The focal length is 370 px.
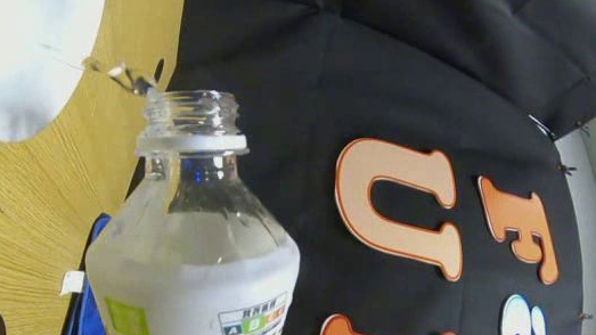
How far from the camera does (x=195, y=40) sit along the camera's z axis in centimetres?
68.9

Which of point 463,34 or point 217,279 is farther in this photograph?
point 463,34

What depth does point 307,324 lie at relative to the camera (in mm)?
489

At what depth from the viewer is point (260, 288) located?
0.07m

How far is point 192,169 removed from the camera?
0.08 meters

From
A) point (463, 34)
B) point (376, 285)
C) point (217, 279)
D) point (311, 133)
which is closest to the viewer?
point (217, 279)

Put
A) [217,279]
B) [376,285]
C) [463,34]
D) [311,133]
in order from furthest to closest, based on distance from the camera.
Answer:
1. [463,34]
2. [311,133]
3. [376,285]
4. [217,279]

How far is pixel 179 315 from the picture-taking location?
0.208ft

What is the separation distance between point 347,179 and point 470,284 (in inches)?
13.47

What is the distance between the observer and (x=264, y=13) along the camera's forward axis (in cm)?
76.3

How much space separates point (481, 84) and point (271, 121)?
716 mm

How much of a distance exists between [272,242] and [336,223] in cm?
52.6

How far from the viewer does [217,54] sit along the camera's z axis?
0.69m

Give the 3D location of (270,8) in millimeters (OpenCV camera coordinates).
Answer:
(-34, -417, 770)

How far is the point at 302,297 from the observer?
0.51 metres

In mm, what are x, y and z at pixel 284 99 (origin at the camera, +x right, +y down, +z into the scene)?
(-21, -148, 697)

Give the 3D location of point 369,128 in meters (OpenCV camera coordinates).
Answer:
(0.148, -0.093, 0.732)

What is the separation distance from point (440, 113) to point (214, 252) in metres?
0.87

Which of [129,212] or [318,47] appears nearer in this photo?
[129,212]

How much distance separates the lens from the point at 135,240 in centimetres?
6.9

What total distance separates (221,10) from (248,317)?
2.620ft

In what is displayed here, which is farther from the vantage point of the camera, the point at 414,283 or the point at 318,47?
the point at 318,47

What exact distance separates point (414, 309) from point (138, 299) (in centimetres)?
59.5
